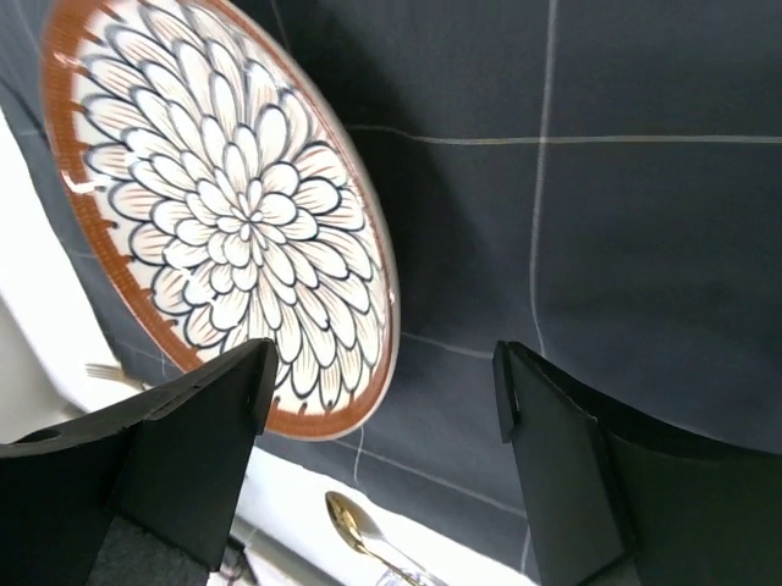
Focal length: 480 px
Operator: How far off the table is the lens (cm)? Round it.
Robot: ~14 cm.
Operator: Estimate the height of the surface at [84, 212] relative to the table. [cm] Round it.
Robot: ~3 cm.
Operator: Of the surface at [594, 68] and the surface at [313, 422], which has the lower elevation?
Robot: The surface at [594, 68].
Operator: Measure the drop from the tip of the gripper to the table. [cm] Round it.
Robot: ~5 cm.
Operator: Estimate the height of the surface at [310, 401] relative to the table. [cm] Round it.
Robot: ~2 cm.
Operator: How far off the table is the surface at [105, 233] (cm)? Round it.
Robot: ~3 cm.
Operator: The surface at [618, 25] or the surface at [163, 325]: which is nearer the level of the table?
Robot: The surface at [618, 25].
